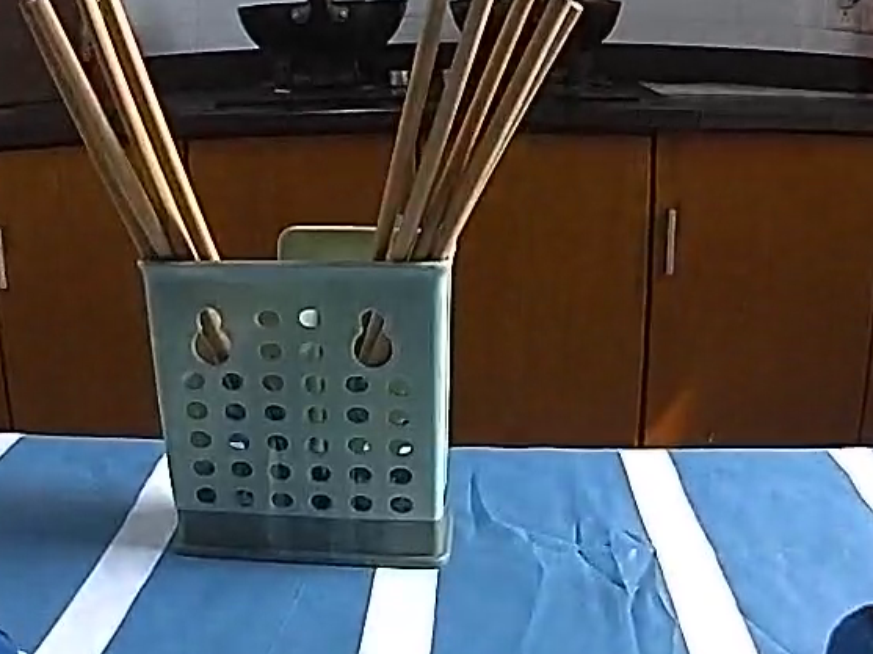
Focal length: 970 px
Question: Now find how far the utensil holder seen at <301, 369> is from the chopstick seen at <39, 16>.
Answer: 18cm

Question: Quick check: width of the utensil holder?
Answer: 13cm

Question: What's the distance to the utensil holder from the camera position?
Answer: 41cm

